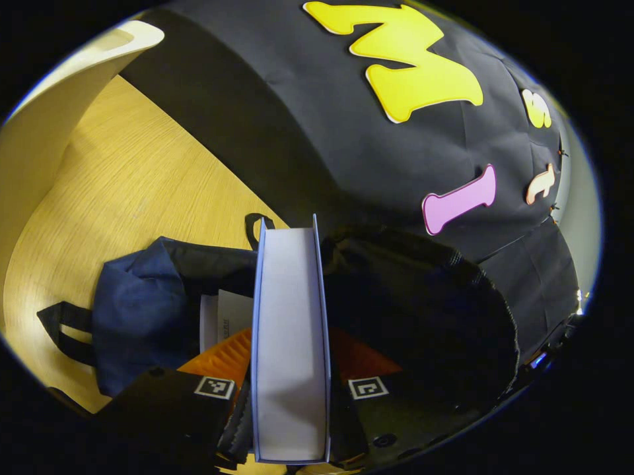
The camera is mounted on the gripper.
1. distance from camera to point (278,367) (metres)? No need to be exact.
0.09 metres
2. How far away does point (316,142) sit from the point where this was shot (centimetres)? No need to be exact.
35 centimetres
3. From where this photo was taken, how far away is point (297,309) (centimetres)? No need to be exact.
11 centimetres
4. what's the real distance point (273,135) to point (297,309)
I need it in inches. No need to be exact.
13 inches
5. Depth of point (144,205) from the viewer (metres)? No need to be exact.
0.18 metres
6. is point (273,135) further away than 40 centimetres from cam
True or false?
False
